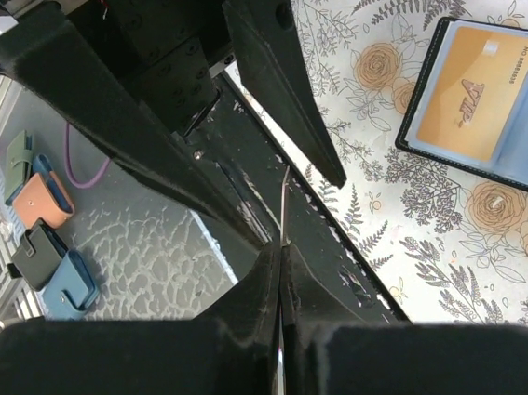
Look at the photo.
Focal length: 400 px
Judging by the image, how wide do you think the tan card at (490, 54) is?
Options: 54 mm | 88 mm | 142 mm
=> 54 mm
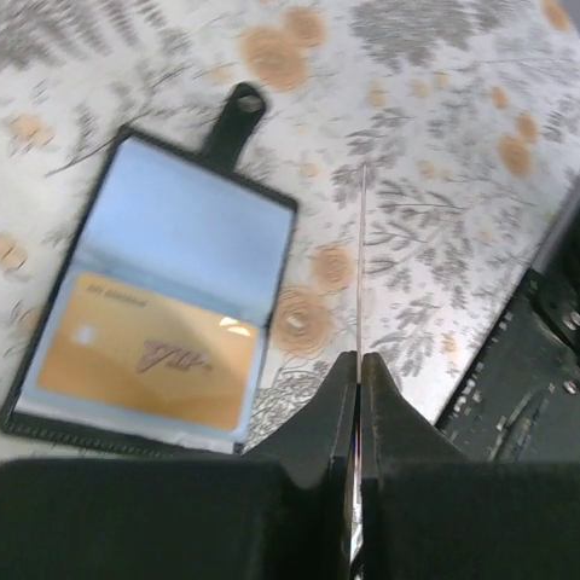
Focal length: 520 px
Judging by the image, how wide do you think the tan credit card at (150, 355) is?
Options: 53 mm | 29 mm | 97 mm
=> 53 mm
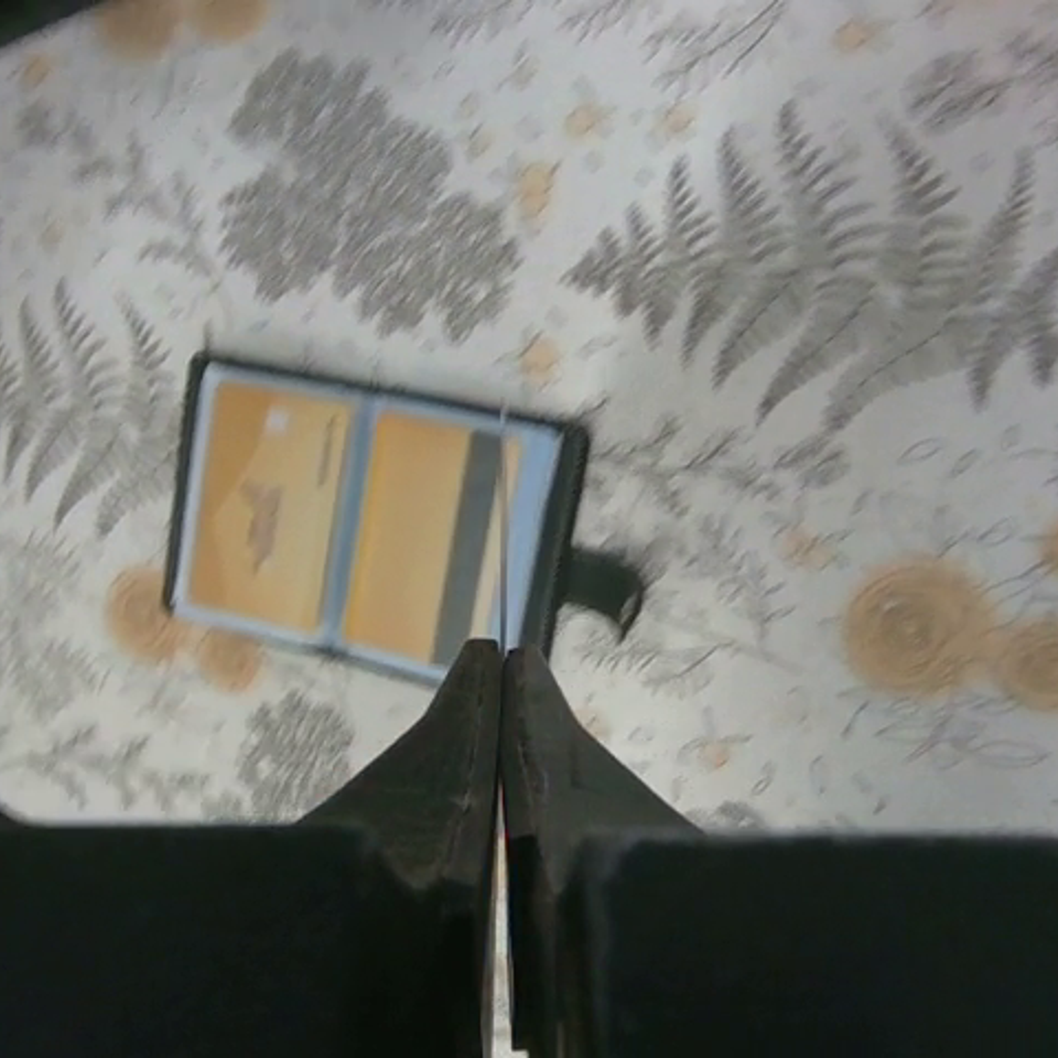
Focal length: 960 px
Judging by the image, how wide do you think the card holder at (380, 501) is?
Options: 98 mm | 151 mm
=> 98 mm
